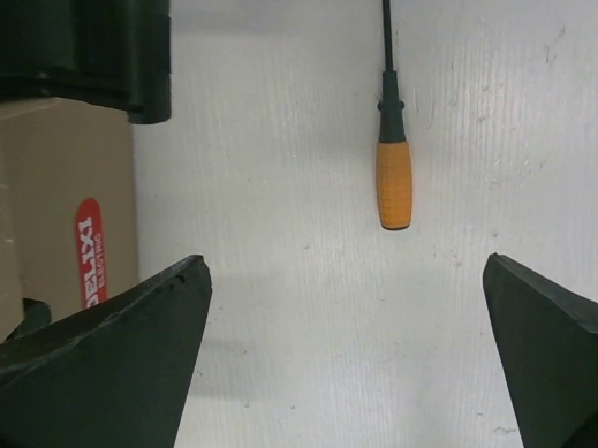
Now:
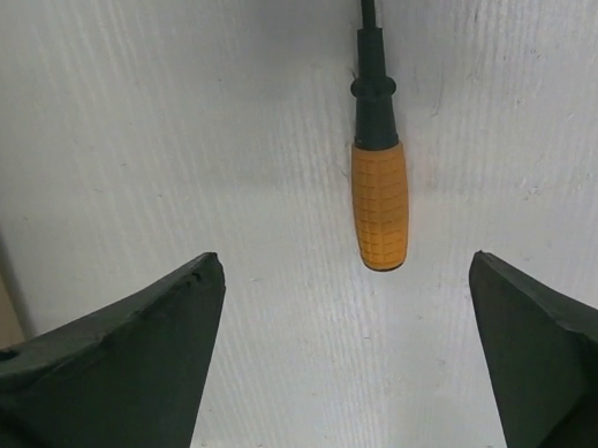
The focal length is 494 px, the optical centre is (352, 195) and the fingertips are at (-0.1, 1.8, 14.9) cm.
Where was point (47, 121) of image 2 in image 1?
[186, 127]
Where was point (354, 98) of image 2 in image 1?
[379, 112]
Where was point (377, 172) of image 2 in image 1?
[392, 157]
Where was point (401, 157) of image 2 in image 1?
[407, 149]
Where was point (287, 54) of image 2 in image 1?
[339, 86]
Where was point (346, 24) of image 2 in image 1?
[375, 69]
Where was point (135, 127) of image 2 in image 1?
[240, 131]
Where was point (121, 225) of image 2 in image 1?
[218, 200]
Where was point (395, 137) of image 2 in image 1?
[404, 137]
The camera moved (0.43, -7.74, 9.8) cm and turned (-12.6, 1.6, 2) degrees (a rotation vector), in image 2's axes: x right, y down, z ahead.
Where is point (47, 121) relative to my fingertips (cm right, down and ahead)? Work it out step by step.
Same point in image 1: (186, 127)
Lens distortion: small
Corrected for the turn = (186, 127) rotated by (12.6, -1.6, -2) degrees = (156, 16)
Parallax in x = 156 − 47 = 109 px
Pixels from centre = 156 − 352 = -196 px
Depth = (focal length × move right − pixels from centre × move ahead) ÷ parallax = (494 × 0.43 − (-196) × 9.8) ÷ 109 = (212.42 − (-1920.8)) ÷ 109 = 2133.22 ÷ 109 = 19.6 cm
Right of the camera = (x − centre x) × depth ÷ focal length = (47 − 352) × 19.6 ÷ 494 = -12.1 cm
Down from the camera = (y − centre y) × depth ÷ focal length = (121 − 195) × 19.6 ÷ 494 = -2.9 cm
Offset = (right, down, depth) − fingertips = (-12.1, -2.9, 19.6) − (-0.1, 1.8, 14.9) = (-12.0, -4.7, 4.7) cm
Would closing now pinch that exact spot? no
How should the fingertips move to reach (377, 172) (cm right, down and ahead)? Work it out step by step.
Same point in image 1: (392, 157)
Lens distortion: small
Corrected for the turn = (392, 157) rotated by (12.6, -1.6, -2) degrees = (376, 43)
Parallax in y = 43 − 172 = -129 px
Pixels from centre = 43 − 195 = -152 px
Depth = (focal length × move down − pixels from centre × move ahead) ÷ parallax = (494 × (-7.74) − (-152) × 9.8) ÷ (-129) = (-3823.56 − (-1489.6)) ÷ (-129) = -2333.96 ÷ (-129) = 18.1 cm
Right of the camera = (x − centre x) × depth ÷ focal length = (377 − 352) × 18.1 ÷ 494 = 0.9 cm
Down from the camera = (y − centre y) × depth ÷ focal length = (172 − 195) × 18.1 ÷ 494 = -0.8 cm
Offset = (right, down, depth) − fingertips = (0.9, -0.8, 18.1) − (-0.1, 1.8, 14.9) = (1.0, -2.6, 3.2) cm
Would closing now pinch that exact spot? no
